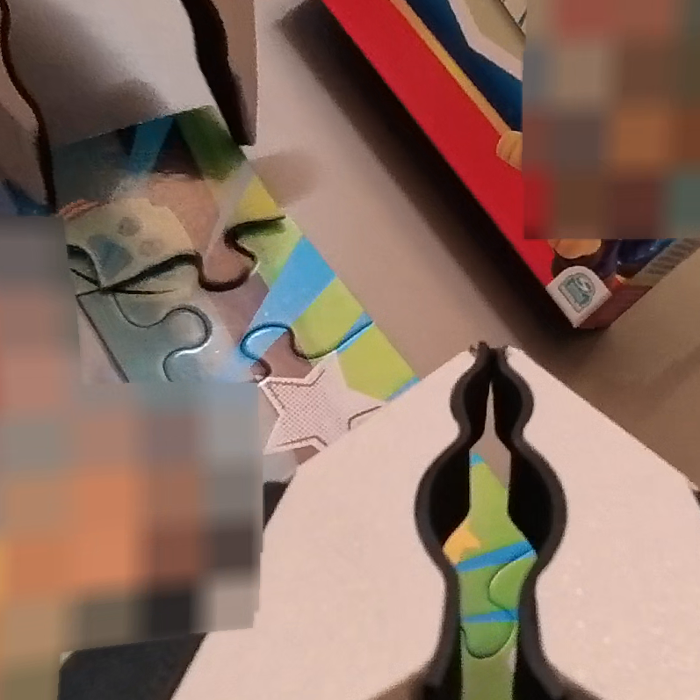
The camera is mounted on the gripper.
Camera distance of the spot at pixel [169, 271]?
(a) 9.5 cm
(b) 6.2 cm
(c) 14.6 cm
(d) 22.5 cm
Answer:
(d) 22.5 cm
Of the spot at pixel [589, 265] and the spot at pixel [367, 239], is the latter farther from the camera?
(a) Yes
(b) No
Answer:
(a) Yes
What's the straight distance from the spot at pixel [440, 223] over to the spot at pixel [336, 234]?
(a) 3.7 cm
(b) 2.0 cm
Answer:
(a) 3.7 cm
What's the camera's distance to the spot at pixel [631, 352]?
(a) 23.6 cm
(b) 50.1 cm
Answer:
(a) 23.6 cm
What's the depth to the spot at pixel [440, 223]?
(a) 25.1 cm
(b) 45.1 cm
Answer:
(a) 25.1 cm
